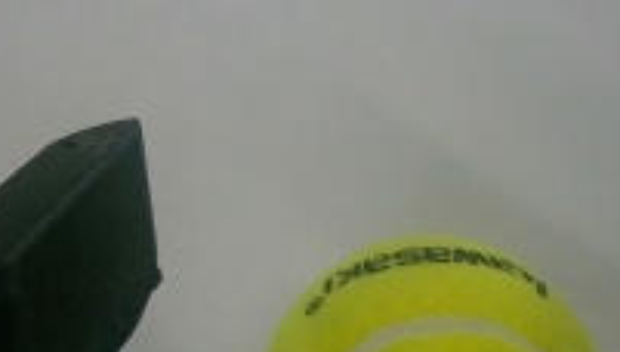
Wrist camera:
the camera and pixel 134,20 more than 10 cm apart? True or false? Answer: True
how far away is pixel 192,155 from the camera in this shot Answer: 21.1 cm
Hey, which is nearer the camera, pixel 121,313 or pixel 442,4? Answer: Pixel 121,313
Is pixel 272,118 more distant from the camera than 50 cm? True or false? Answer: False
